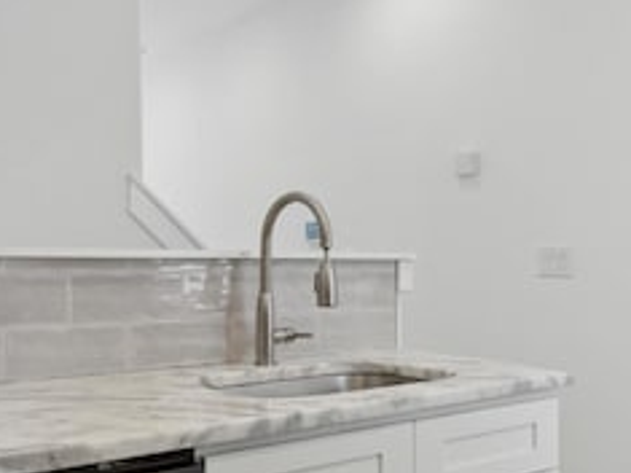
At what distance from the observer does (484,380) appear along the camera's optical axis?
1.60m

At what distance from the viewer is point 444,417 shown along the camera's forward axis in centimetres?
152

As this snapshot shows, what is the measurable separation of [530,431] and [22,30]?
2.20m

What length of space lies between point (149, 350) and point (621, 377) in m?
1.81

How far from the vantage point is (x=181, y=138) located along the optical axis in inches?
254

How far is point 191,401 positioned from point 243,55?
14.1 ft

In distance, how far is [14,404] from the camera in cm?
144

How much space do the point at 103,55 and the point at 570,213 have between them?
1.85 m

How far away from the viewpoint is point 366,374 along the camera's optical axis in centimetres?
194

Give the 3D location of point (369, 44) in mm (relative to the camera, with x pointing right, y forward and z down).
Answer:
(302, 4261, -994)

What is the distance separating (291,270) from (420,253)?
188 centimetres

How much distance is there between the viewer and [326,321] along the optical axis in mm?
2122

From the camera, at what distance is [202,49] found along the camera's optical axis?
599 centimetres

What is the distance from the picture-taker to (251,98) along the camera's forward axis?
5.39 metres

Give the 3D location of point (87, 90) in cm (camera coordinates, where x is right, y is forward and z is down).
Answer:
(-80, 309, -52)

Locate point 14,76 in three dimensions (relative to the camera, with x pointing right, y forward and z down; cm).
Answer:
(-99, 291, -53)

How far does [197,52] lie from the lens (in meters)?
6.07

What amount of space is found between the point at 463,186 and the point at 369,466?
7.67 ft

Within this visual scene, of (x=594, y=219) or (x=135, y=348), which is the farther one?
(x=594, y=219)
